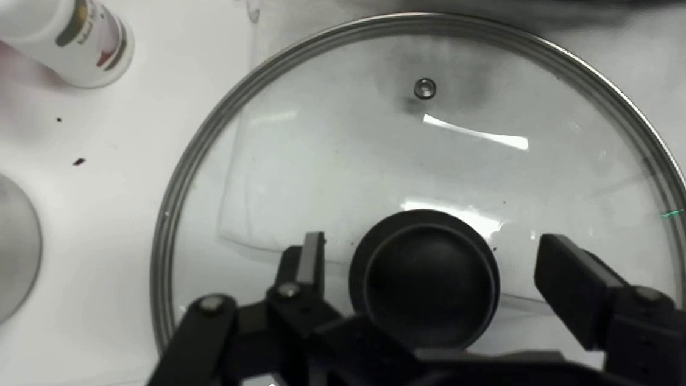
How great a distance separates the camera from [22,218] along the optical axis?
0.23 meters

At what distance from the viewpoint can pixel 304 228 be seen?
22.8cm

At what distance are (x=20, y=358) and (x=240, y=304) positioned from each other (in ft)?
0.41

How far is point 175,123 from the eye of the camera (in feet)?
0.80

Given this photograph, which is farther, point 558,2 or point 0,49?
point 0,49

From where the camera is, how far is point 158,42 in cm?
24.9

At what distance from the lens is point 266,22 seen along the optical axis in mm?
241

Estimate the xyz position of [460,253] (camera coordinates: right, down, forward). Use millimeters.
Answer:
(47, 24, 176)

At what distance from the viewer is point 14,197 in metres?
0.23

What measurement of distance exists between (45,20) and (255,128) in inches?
3.89

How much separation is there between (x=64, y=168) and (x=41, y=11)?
0.09 metres

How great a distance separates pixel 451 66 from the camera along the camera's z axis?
230 mm

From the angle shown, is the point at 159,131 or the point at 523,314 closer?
the point at 523,314

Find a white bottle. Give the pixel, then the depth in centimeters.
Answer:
[91,43], 21.8 centimeters

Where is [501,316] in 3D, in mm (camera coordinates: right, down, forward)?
(77, 60, 215)

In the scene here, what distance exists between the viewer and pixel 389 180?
227mm

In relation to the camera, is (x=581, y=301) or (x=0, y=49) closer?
(x=581, y=301)

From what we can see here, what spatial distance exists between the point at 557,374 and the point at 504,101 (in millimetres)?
162
